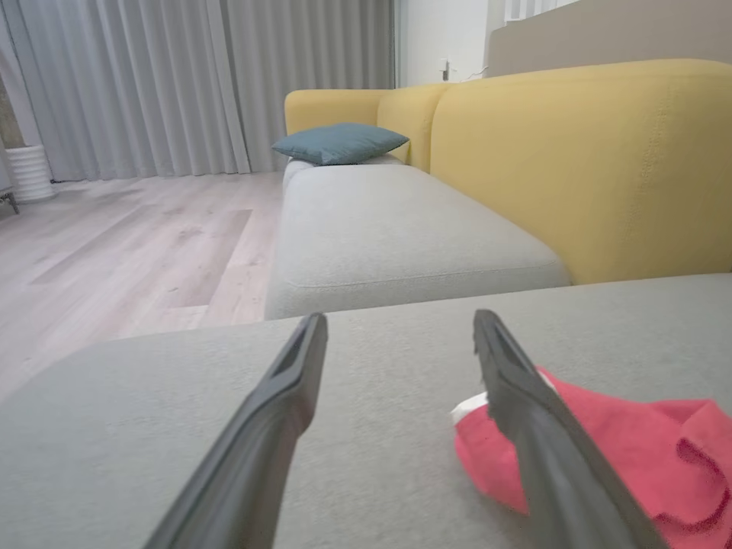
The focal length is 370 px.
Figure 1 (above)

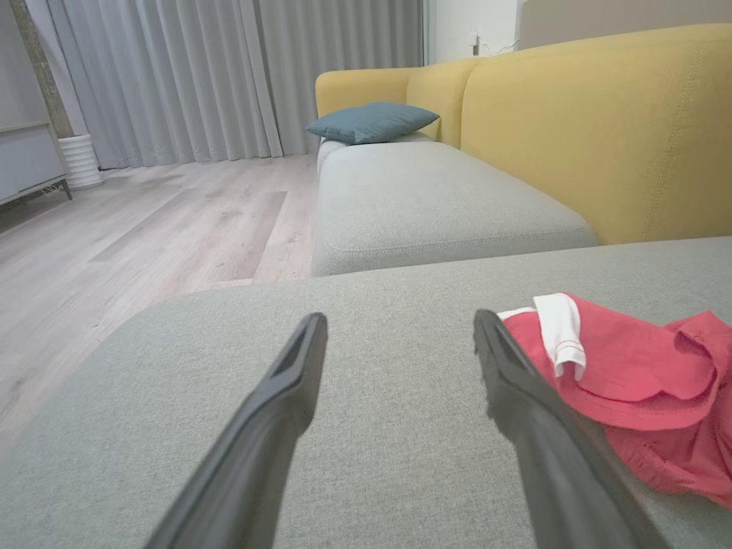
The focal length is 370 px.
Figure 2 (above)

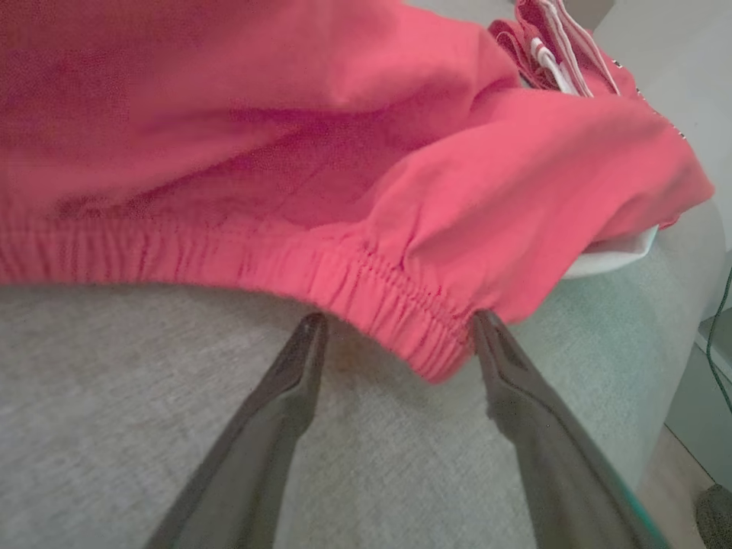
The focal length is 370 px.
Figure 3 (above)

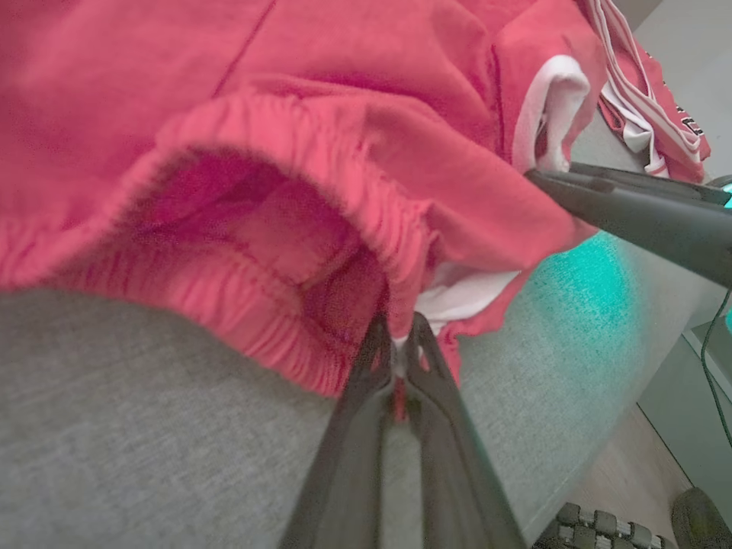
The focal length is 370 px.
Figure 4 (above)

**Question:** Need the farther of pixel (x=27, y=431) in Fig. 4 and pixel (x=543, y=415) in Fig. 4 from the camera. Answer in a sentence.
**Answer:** Comparing pixel (x=543, y=415) in Fig. 4 and pixel (x=27, y=431) in Fig. 4, the more distant object is pixel (x=543, y=415) in Fig. 4.

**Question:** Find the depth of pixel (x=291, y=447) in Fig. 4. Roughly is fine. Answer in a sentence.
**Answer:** Pixel (x=291, y=447) in Fig. 4 lies at roughly 0.1 m from the camera.

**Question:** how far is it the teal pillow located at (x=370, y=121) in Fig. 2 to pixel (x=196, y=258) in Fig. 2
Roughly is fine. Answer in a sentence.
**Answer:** The distance from the teal pillow located at (x=370, y=121) in Fig. 2 to pixel (x=196, y=258) in Fig. 2 is 1.0 m.

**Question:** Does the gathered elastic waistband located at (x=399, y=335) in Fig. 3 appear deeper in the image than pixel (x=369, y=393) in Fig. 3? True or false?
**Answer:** false

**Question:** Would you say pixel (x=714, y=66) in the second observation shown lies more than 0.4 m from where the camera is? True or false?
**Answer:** true

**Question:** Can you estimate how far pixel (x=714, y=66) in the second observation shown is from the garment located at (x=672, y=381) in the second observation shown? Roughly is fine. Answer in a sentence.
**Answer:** Taking depth into account, the garment located at (x=672, y=381) in the second observation shown and pixel (x=714, y=66) in the second observation shown are 0.6 m apart.

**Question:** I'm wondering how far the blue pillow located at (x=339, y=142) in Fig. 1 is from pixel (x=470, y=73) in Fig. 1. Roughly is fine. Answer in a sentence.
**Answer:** distance from pixel (x=470, y=73) in Fig. 1 to the blue pillow located at (x=339, y=142) in Fig. 1 is roughly 0.8 m

